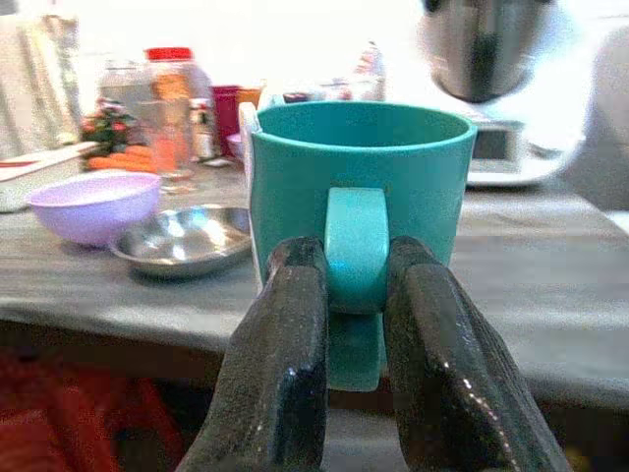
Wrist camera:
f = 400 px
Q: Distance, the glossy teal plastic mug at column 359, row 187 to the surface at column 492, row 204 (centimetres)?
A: 49.3
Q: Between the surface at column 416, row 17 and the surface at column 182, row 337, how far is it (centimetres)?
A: 65.2
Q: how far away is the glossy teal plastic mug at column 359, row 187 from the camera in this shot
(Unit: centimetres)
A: 10.5
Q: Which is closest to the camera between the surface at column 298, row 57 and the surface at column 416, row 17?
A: surface at column 416, row 17
